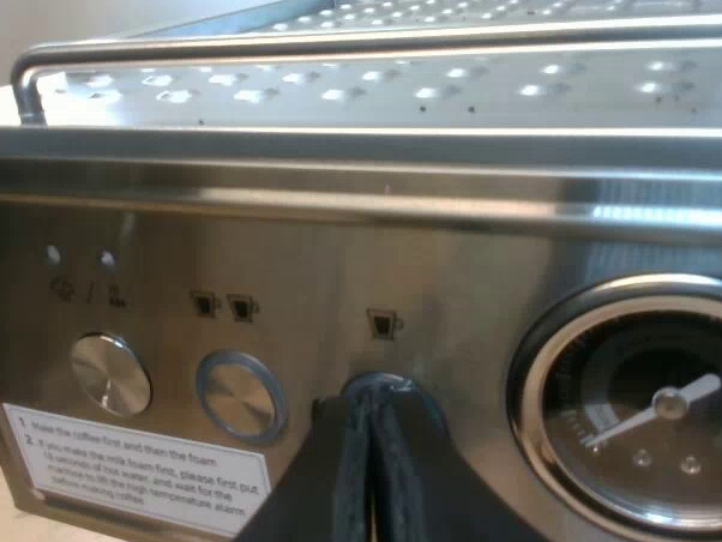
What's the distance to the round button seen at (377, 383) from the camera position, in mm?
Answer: 124 millimetres
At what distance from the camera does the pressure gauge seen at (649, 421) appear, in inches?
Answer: 4.4 inches
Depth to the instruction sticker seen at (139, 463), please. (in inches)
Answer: 6.2 inches
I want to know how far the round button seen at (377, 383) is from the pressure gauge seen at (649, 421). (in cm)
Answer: 4.3 centimetres
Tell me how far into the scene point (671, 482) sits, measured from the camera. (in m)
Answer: 0.113 metres
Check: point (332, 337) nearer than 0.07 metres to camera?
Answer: No
